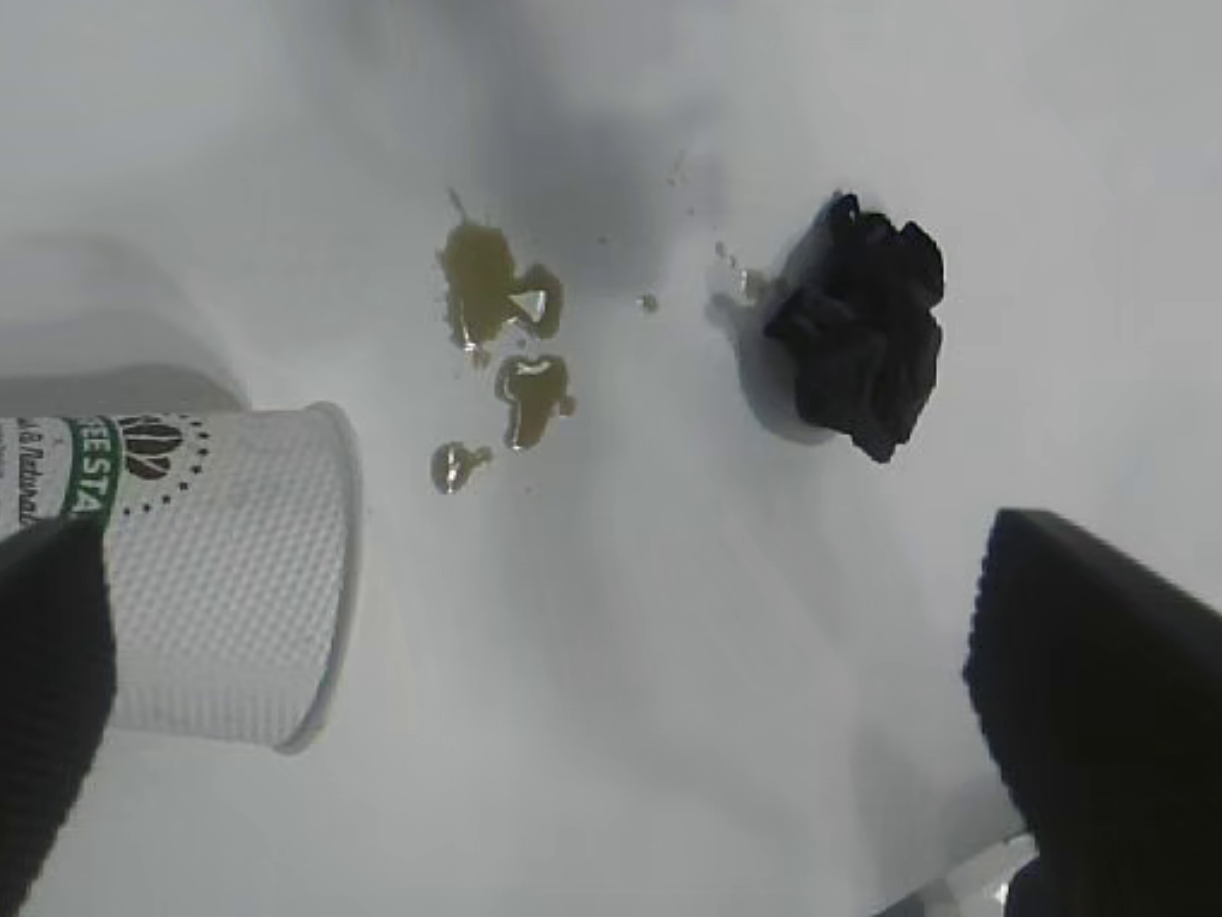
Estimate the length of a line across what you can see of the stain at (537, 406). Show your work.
Actual span ≈ 2.8 cm
Endpoints: (530, 358), (542, 436)
Apparent span = √((542 - 530)² + (436 - 358)²) = 79 px
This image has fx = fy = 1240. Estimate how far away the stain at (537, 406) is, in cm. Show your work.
Depth = focal length · actual span / apparent span = 1240 · 2.8 / 79 = 43.9 cm
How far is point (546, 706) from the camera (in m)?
0.44
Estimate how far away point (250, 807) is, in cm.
37.5
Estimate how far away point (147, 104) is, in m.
0.33
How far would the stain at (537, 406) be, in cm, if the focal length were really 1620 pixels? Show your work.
Depth = focal length · actual span / apparent span = 1620 · 2.8 / 79 = 57.4 cm
